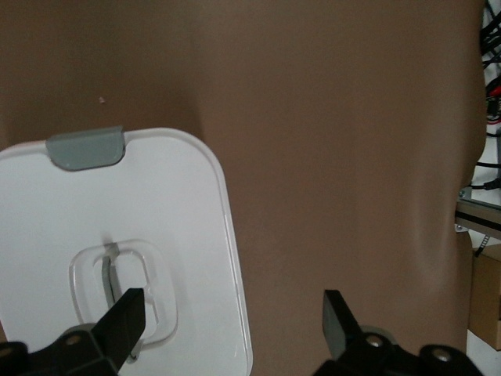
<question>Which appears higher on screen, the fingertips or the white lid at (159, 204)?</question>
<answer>the white lid at (159, 204)</answer>
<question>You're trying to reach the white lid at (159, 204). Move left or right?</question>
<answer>left</answer>
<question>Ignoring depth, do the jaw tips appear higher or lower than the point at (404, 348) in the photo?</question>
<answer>higher</answer>
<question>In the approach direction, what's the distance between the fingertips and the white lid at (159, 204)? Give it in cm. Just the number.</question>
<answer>13.2</answer>
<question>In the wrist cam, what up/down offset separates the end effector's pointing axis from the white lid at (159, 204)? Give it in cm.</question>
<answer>up 3.9</answer>
